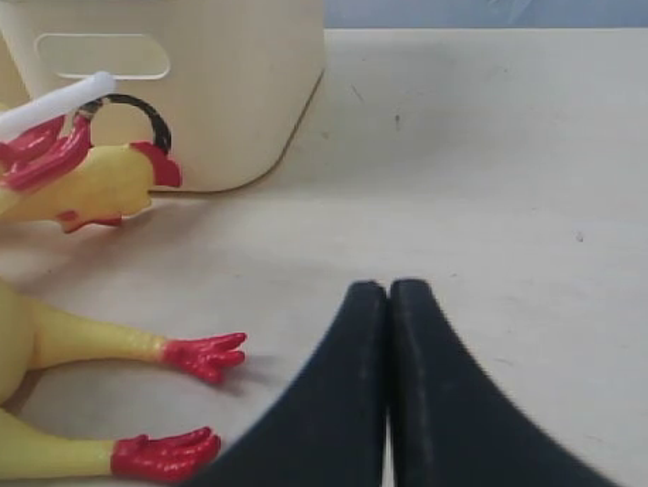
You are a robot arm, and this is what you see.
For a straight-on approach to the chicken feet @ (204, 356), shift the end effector 8.5 cm left and 13.7 cm down.
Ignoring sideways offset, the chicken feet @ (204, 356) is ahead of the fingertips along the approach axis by 17.6 cm.
